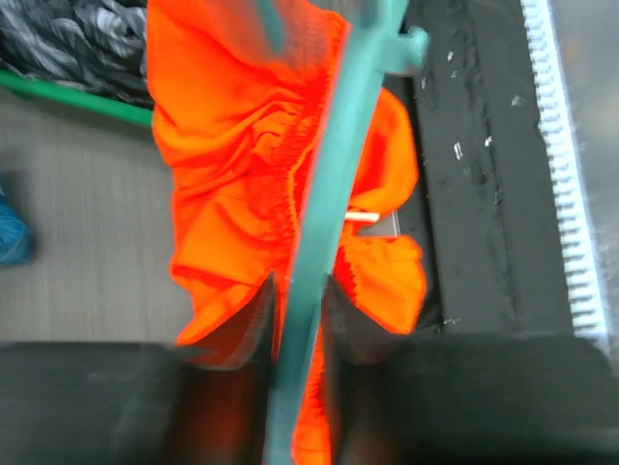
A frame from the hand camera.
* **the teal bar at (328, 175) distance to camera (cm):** 12.2
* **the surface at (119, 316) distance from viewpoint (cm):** 34.0
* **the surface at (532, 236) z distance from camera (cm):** 31.5
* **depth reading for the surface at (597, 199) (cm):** 31.5
